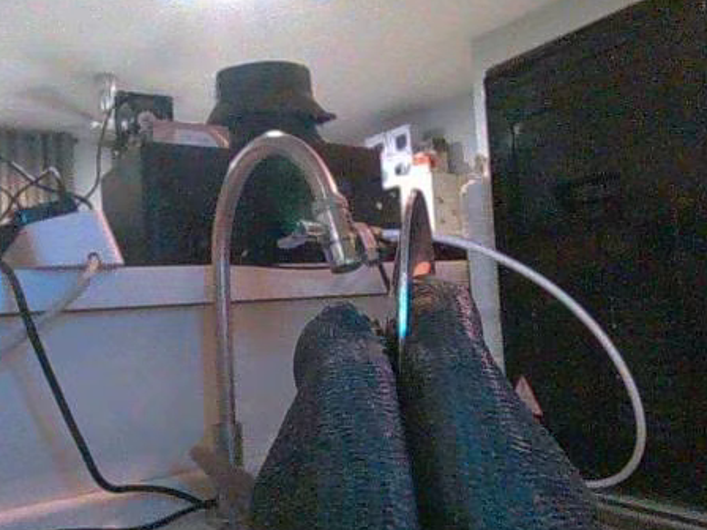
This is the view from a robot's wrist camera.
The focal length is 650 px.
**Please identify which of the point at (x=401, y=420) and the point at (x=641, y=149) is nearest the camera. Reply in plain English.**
Of the point at (x=401, y=420) and the point at (x=641, y=149), the camera is closer to the point at (x=401, y=420).

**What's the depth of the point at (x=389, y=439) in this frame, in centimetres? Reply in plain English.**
In this image, the depth of the point at (x=389, y=439) is roughly 6.7 cm.

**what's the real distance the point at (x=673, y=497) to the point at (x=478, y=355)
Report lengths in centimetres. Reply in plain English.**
In the real scene, the point at (x=673, y=497) and the point at (x=478, y=355) are separated by 58.5 cm, point to point.

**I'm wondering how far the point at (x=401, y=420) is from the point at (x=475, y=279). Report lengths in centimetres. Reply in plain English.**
The 3D distance between the point at (x=475, y=279) and the point at (x=401, y=420) comes to 68.0 cm.

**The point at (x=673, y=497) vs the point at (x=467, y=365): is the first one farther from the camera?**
yes

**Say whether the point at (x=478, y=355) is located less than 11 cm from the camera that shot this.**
yes

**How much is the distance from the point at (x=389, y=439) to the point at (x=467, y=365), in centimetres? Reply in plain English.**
The estimated distance from the point at (x=467, y=365) to the point at (x=389, y=439) is 1.4 cm.

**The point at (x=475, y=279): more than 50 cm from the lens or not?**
yes

